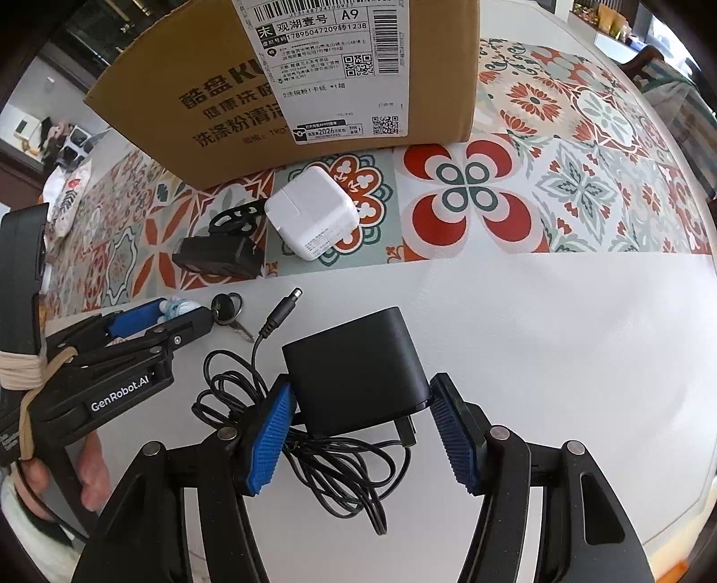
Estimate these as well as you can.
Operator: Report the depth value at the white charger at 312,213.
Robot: 5.7 inches.
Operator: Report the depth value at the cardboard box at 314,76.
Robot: 4.2 inches.
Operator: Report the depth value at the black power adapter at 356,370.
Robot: 4.0 inches.
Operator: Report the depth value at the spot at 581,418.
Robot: 4.7 inches.
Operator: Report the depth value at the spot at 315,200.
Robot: 5.7 inches.
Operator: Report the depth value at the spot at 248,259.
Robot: 6.4 inches.
